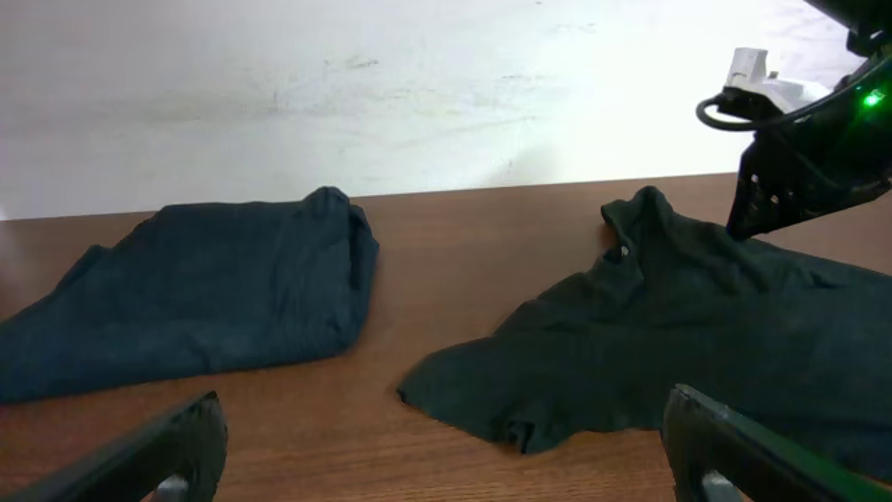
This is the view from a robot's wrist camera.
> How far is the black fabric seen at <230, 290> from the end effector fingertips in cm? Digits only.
32.6
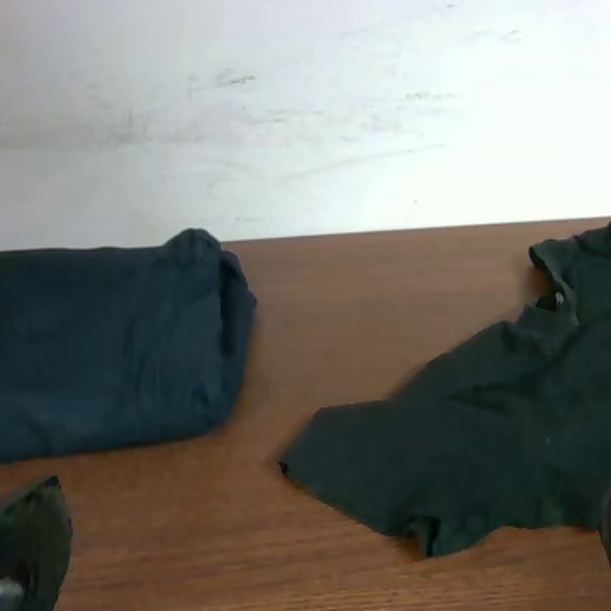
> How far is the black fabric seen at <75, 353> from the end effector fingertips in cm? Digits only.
32.8
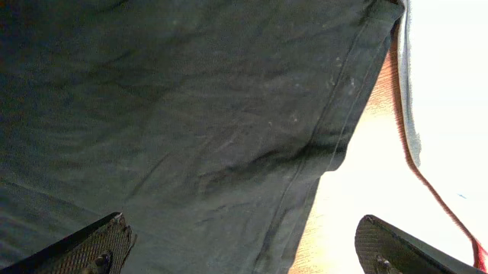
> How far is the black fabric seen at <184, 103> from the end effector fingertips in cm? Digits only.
16.0
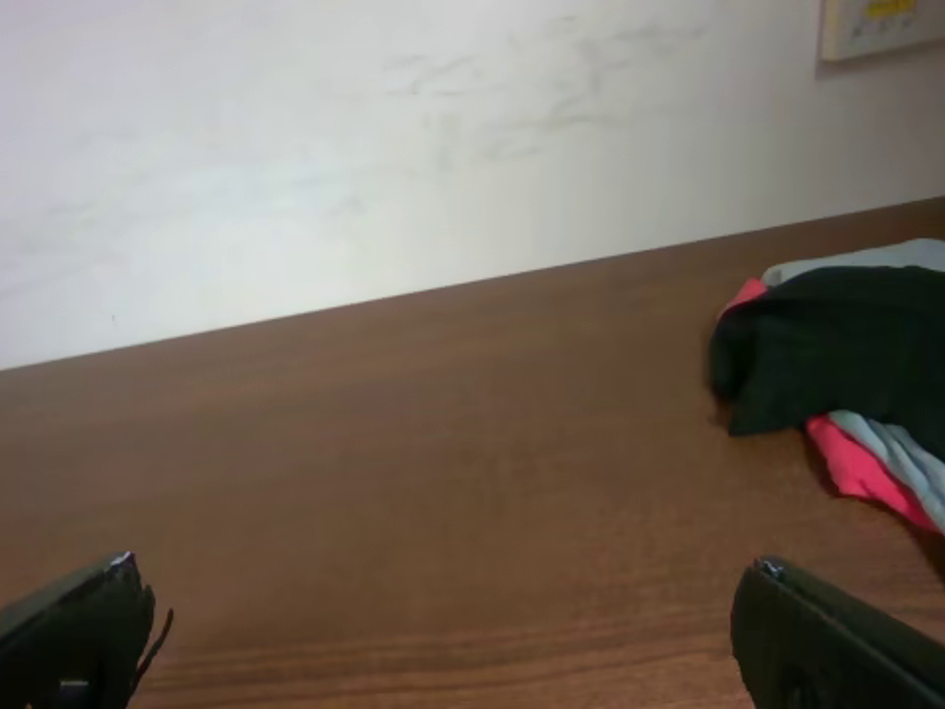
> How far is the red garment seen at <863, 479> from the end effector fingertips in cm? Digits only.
29.2
